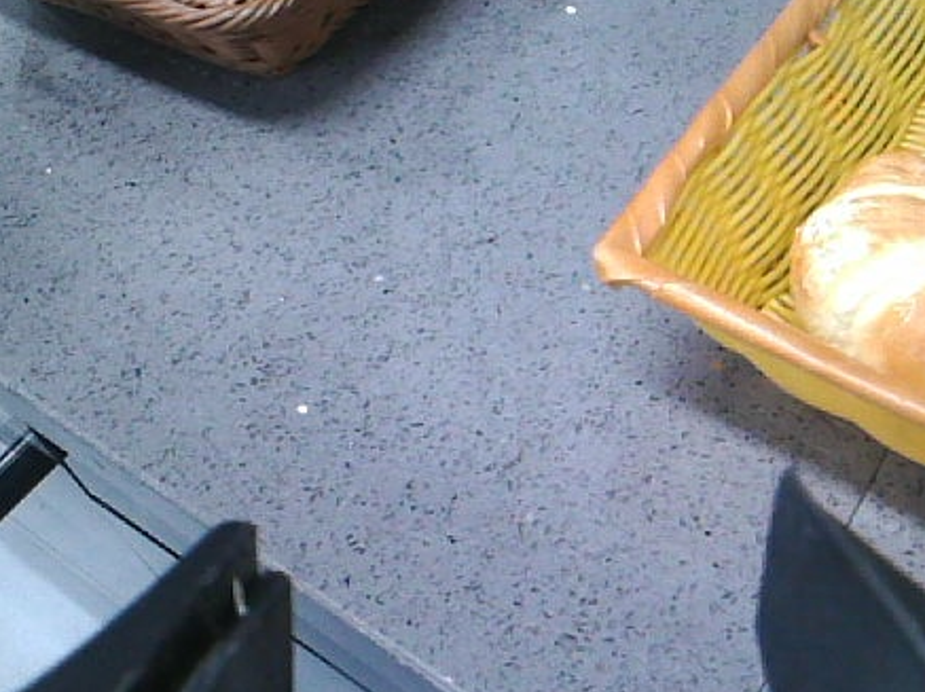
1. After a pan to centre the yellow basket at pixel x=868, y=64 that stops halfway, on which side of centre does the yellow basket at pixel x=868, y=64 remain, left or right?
right
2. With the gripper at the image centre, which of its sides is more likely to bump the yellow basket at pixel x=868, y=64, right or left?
right
